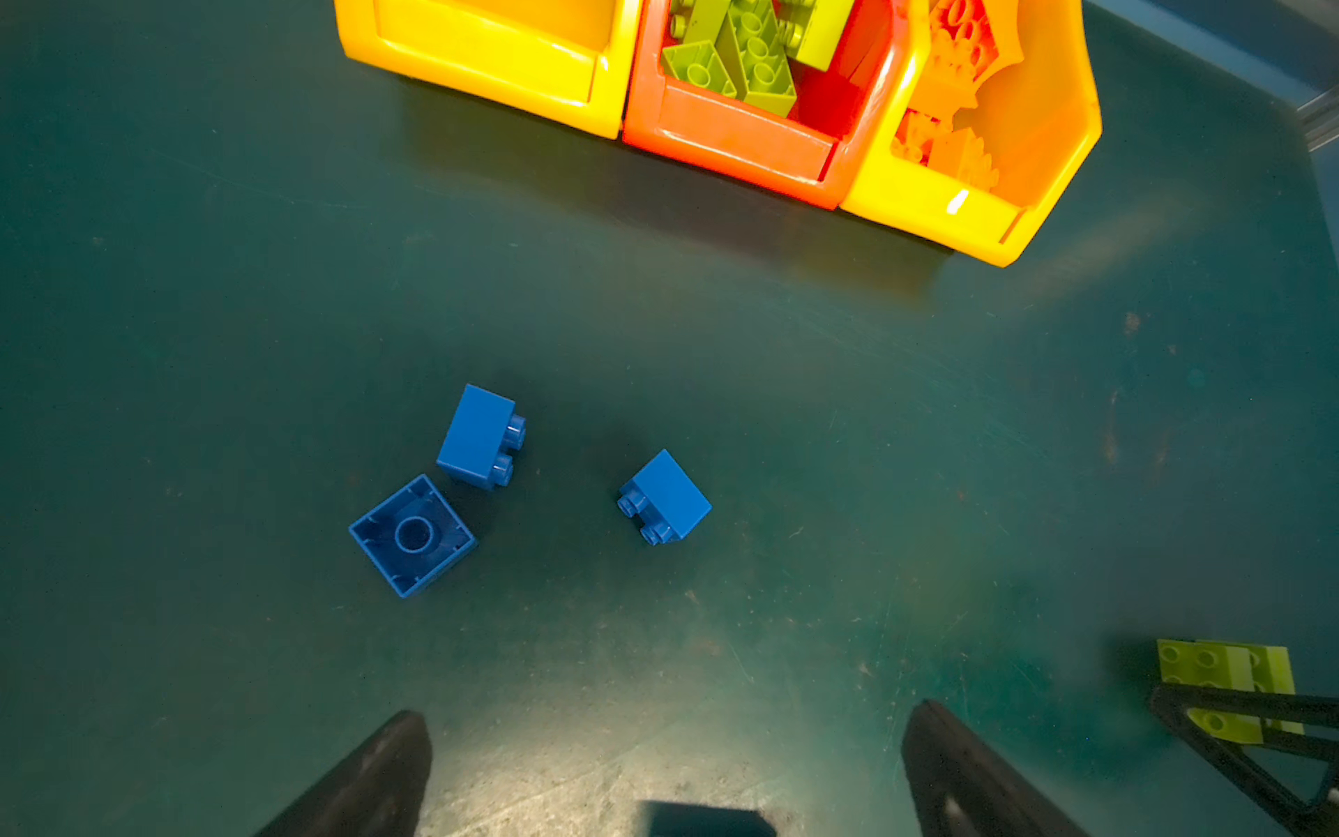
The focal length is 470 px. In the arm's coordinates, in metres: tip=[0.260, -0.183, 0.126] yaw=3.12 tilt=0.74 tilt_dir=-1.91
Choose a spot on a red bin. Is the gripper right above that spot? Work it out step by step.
Red bin: at (738, 138)
Going straight down, the gripper lands at: (583, 639)
Offset right in the image ≈ 0.063 m
Offset up in the image ≈ 0.217 m
Image right, in the arm's axes = (cos(yaw), sin(yaw)) = (cos(3.12), sin(3.12)) = (-1.000, 0.022)
Image up, in the arm's axes = (-sin(yaw), cos(yaw)) = (-0.022, -1.000)
Move = offset right * image right + offset up * image up = 0.063 * (-1.000, 0.022) + 0.217 * (-0.022, -1.000) = (-0.068, -0.216) m
New position = tip + move = (0.260, -0.183) + (-0.068, -0.216) = (0.192, -0.399) m
Length of the move = sqrt((-0.068)^2 + (-0.216)^2) = 0.226 m
Lined up (within 0.02 m)? 0.226 >= 0.02, so no
